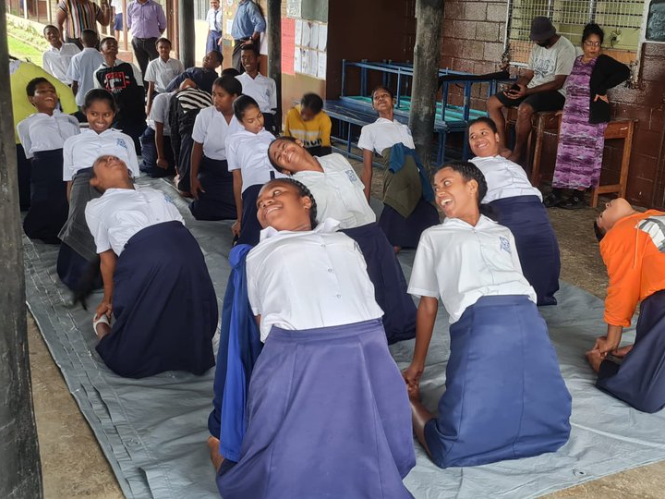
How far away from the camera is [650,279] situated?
386 cm

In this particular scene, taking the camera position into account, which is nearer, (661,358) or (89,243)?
(661,358)

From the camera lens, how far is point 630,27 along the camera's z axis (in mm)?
7680

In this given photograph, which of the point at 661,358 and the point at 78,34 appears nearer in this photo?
the point at 661,358

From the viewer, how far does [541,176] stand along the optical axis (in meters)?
8.70

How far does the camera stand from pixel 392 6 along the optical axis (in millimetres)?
11231

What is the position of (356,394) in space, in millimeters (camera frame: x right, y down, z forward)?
(84, 509, 3001)

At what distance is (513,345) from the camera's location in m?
3.36

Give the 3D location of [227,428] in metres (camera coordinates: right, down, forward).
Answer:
(-0.39, 0.66, 3.21)

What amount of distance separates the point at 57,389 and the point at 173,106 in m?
4.43

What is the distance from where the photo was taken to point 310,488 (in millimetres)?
3021

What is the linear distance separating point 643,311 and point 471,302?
107cm

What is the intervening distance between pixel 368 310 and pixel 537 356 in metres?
0.81

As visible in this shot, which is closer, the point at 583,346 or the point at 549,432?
the point at 549,432

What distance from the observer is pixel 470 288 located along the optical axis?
3386mm

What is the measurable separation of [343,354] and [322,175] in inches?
78.7

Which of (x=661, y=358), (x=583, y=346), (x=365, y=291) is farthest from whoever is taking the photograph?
(x=583, y=346)

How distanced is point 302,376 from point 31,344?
94.4 inches

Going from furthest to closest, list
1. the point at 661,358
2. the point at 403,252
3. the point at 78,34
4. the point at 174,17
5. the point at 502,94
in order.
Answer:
the point at 174,17, the point at 78,34, the point at 502,94, the point at 403,252, the point at 661,358

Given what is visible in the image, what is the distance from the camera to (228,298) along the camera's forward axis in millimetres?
3257

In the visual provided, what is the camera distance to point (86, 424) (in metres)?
3.89

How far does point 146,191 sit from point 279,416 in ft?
6.09

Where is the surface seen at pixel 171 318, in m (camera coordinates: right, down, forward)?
(-0.80, 0.34, 4.35)
